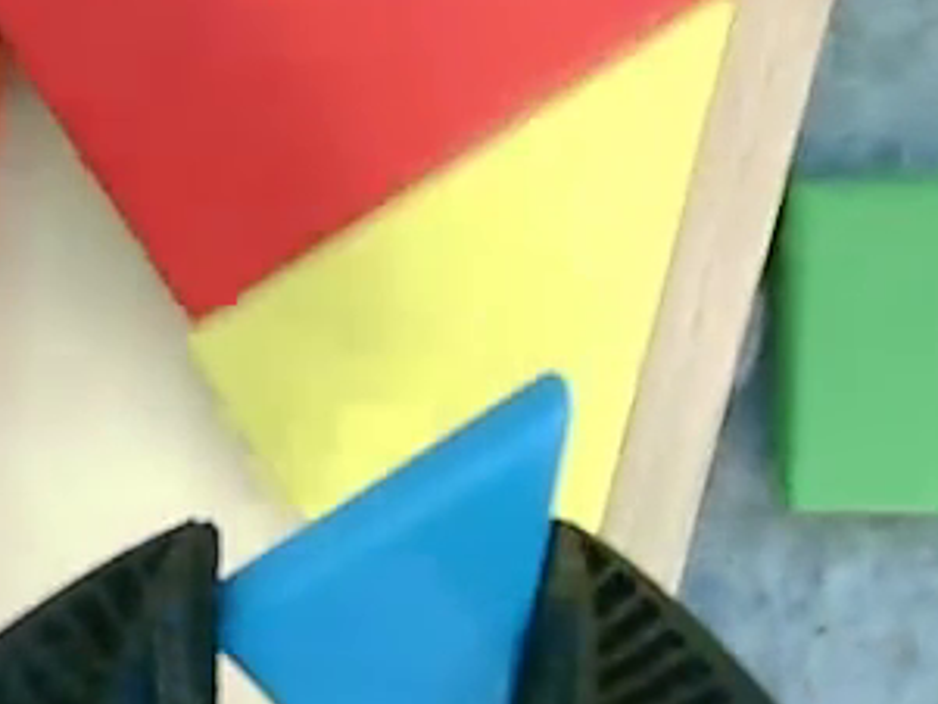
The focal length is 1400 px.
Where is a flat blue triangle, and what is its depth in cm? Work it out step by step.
Pixel: (406, 621)
Opposite edges: (235, 573), (524, 636)
Apparent size = sqrt((524 - 235)^2 + (636 - 573)^2) = 296 px
Actual size: about 2.4 cm
Distance from the camera = focal length * actual size / apparent size = 1400 * 2.4 / 296 = 11.4 cm
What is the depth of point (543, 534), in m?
0.113
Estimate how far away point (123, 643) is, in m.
0.104
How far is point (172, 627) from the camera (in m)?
0.108
